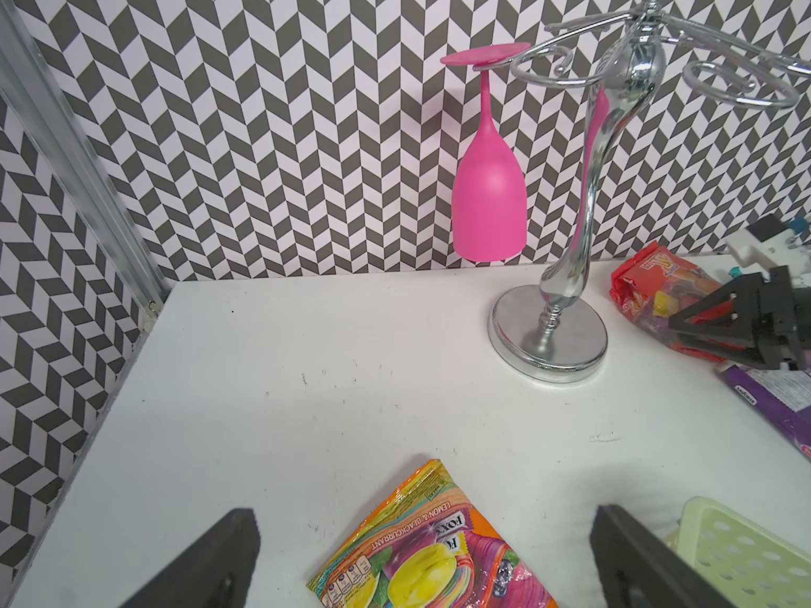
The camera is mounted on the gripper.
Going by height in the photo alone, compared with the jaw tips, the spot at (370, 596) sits lower.
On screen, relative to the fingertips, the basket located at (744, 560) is lower.
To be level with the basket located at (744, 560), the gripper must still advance 86 millimeters.
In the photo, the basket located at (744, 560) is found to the right of the gripper.
